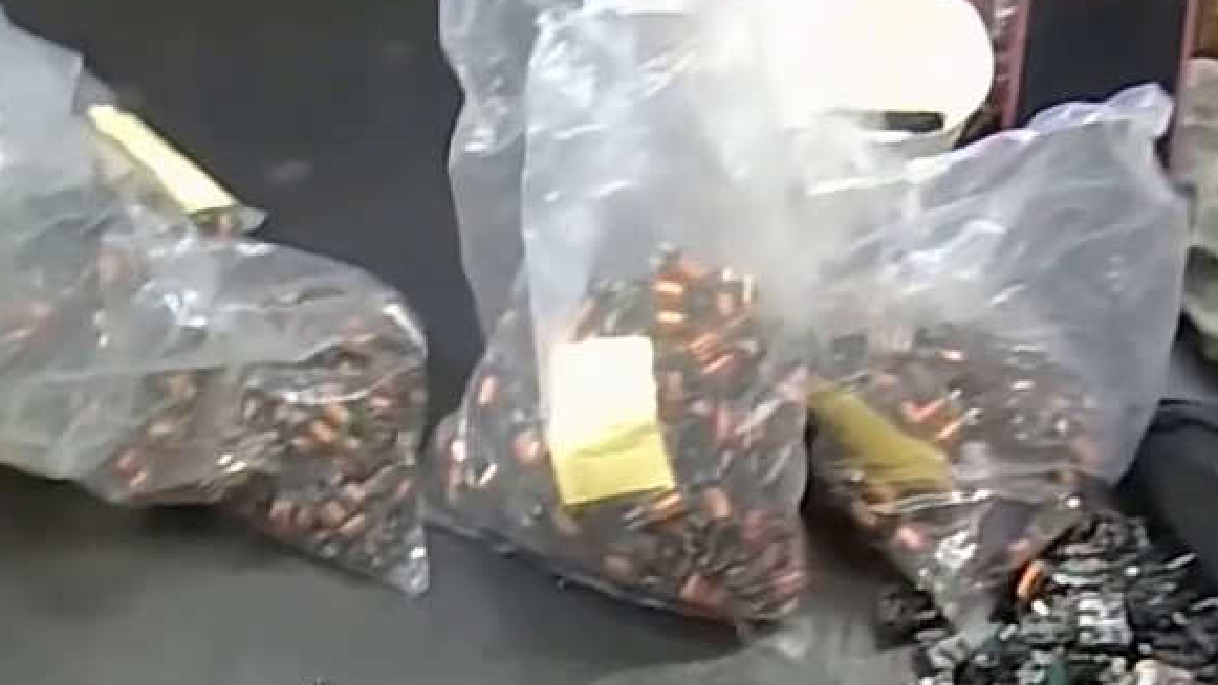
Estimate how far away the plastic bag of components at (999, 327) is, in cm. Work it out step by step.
Edges: (981, 138), (981, 616)
Actual size ≈ 17.6 cm
Size in pixels = 616 - 138 = 478 px
Focal length ≈ 1230 px
Distance from the camera = focal length · actual size / size in pixels = 1230 · 17.6 / 478 = 45.3 cm
